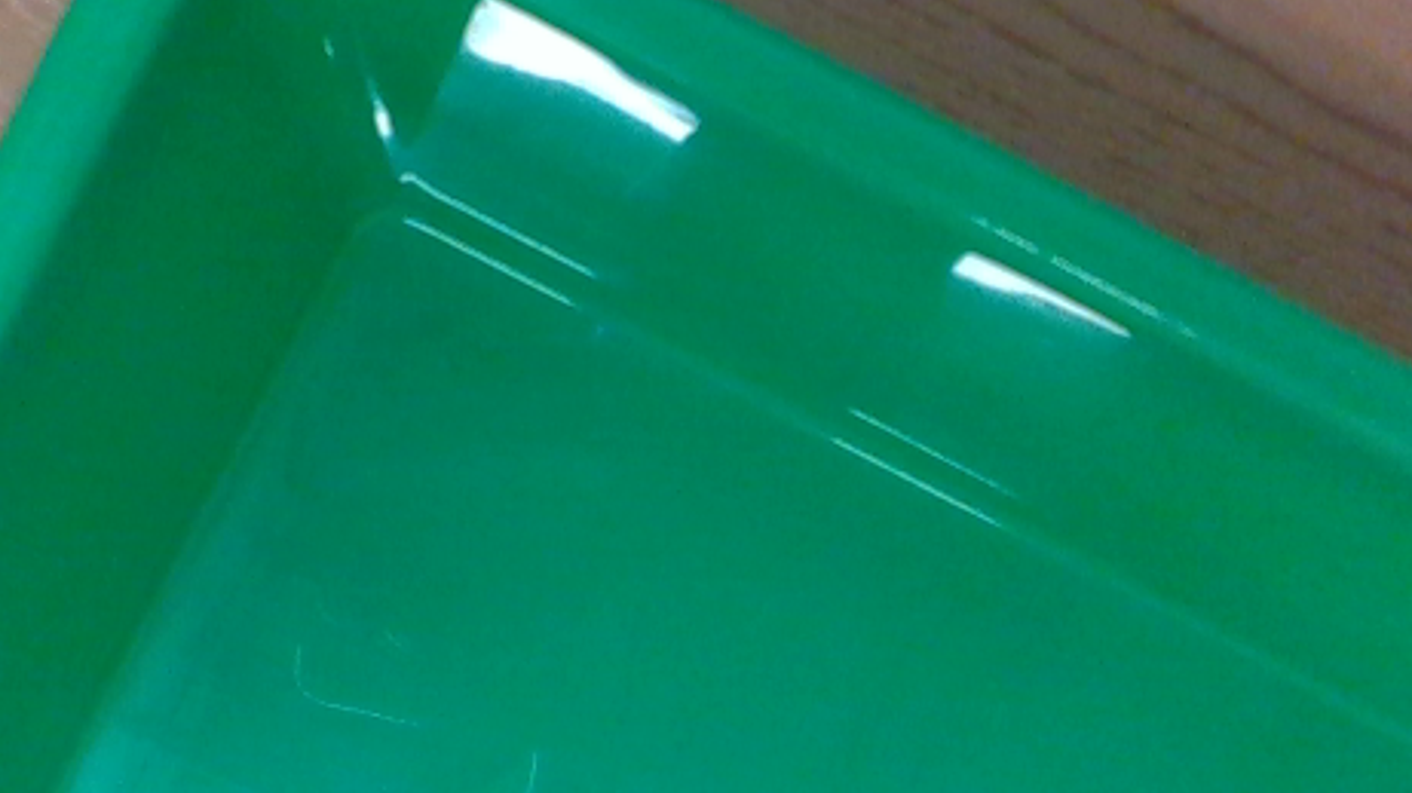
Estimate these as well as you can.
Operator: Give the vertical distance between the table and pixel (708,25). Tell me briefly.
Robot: Pixel (708,25) is 131mm above the table.
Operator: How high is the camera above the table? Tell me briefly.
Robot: The camera is 358mm above the table.
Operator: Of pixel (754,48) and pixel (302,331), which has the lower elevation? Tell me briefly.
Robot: Of pixel (754,48) and pixel (302,331), pixel (302,331) is lower.
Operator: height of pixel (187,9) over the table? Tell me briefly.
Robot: Pixel (187,9) is 128mm above the table.
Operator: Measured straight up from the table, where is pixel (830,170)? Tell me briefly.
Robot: Measured up from the table, pixel (830,170) is at 125mm.
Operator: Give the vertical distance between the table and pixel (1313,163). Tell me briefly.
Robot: Relative to the table, the height of pixel (1313,163) is 0mm.
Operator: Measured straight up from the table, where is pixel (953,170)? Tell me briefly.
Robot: Pixel (953,170) is 131mm above the table.
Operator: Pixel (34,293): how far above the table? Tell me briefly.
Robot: Pixel (34,293) is 128mm above the table.
